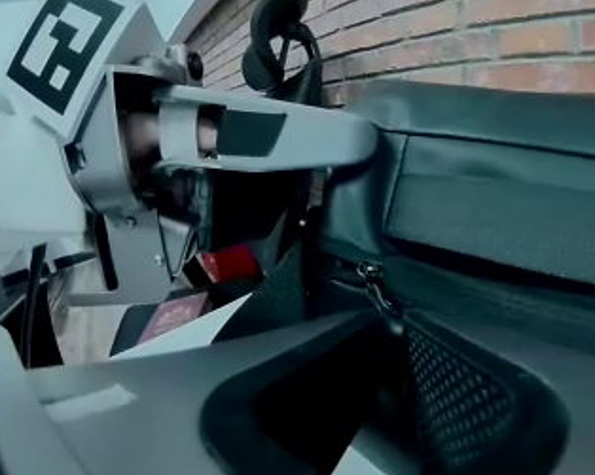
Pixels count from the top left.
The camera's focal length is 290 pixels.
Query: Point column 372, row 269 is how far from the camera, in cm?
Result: About 13 centimeters.
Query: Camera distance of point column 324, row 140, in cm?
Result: About 12 centimeters.
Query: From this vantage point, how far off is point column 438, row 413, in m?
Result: About 0.08 meters.
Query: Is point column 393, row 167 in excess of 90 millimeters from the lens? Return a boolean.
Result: True
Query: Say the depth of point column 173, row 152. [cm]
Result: About 12 centimeters.
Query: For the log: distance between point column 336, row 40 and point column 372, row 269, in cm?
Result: About 64 centimeters.
